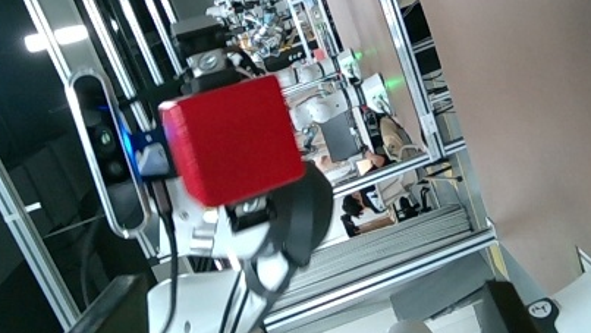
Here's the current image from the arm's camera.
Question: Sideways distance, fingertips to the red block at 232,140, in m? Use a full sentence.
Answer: The arm's lateral step to align the jaws with the red block at 232,140 is 0.049 metres left.

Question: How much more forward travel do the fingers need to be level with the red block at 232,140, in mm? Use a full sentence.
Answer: Only counting the approach direction, the red block at 232,140 is forward of the fingertip plane by 116 millimetres.

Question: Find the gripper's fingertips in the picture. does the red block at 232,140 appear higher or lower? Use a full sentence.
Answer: The red block at 232,140 is higher in the picture.

